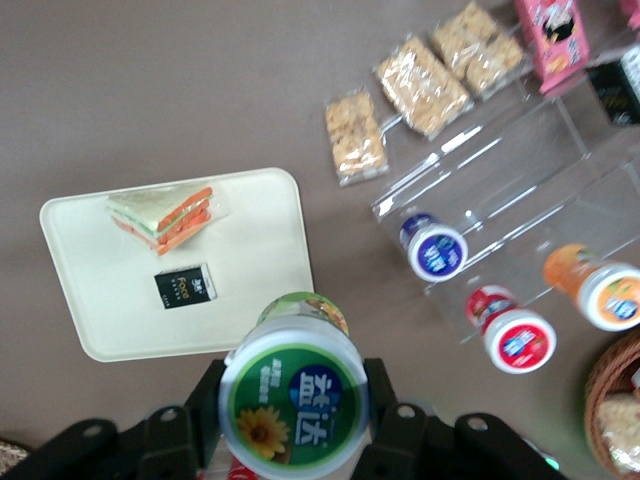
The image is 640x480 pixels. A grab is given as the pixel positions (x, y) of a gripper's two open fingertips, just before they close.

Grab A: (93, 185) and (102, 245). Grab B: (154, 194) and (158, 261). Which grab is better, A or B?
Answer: B

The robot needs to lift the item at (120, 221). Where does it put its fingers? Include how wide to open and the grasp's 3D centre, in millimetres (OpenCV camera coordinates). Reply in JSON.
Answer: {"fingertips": [[129, 187], [140, 253]], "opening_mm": 87, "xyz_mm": [-244, -26, 494]}

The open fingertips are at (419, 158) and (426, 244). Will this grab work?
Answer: No

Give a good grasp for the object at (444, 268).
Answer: [[402, 268], [462, 223]]

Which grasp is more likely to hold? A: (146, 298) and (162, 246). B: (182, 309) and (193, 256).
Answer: B

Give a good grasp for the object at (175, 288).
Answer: [[180, 259], [195, 306]]

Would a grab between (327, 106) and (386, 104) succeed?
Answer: No

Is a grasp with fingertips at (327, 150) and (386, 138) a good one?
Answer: Yes

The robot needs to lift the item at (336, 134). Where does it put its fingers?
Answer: [[323, 143], [387, 128]]

